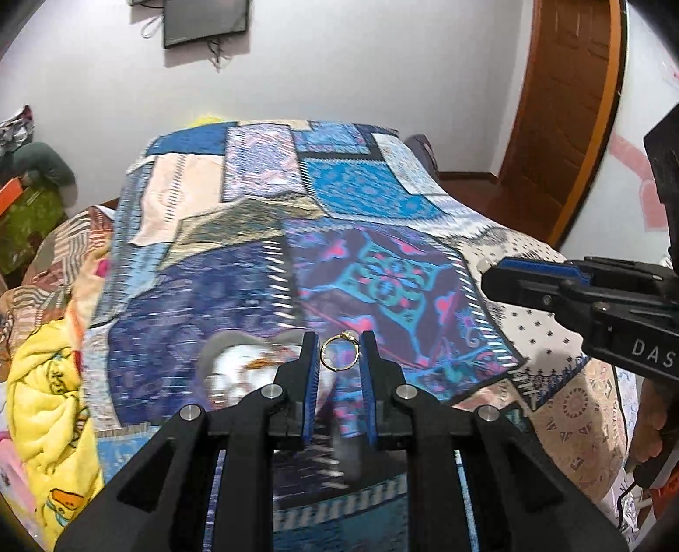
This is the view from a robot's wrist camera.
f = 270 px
> How far is the surface at (377, 138) away from the surface at (359, 48) in cm?
83.9
> I need the depth offset of the surface at (359, 48) relative to the surface at (273, 331), please. [cm]
78.4
> What's farther from the viewpoint: the surface at (148, 148) or the surface at (561, 208)?
surface at (561, 208)
> Which object has the greater depth, the surface at (377, 138) or the surface at (538, 142)?
surface at (538, 142)
> How far away does the surface at (246, 425) sit from the point where this was shot in cm?
6.3
